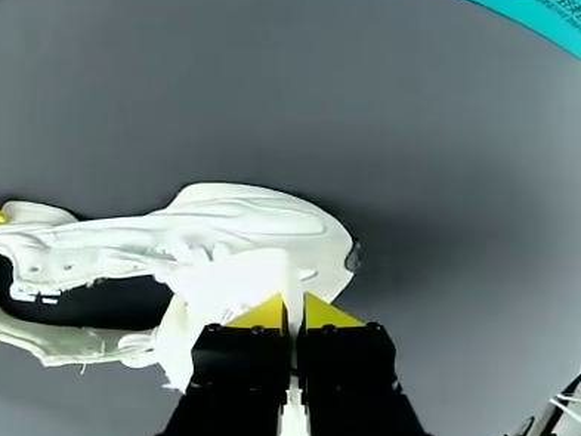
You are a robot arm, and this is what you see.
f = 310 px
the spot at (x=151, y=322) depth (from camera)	21.4 cm.
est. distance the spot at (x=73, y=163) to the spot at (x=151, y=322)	13.5 cm.
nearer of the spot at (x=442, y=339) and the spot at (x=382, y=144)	The spot at (x=382, y=144).
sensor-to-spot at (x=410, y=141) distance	23.8 cm.
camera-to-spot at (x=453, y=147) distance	24.8 cm.
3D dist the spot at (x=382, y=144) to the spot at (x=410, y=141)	2.7 cm.
